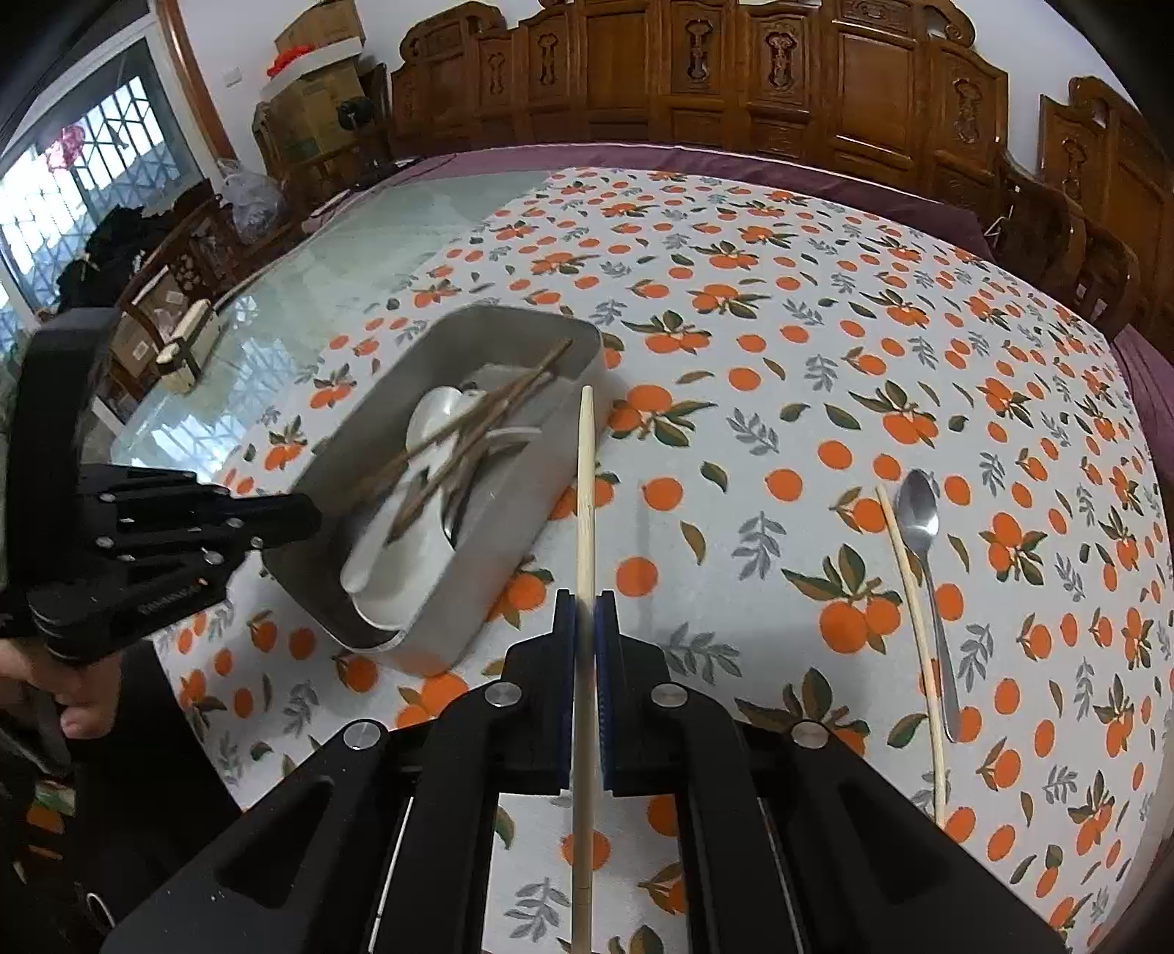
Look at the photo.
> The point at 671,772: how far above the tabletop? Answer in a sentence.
It's 12.2 cm up.
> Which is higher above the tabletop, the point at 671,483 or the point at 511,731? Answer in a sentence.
The point at 511,731 is higher.
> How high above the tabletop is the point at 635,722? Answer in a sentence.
It's 11.9 cm up.
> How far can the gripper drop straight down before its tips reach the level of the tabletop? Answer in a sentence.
I'd estimate 7.8 cm.
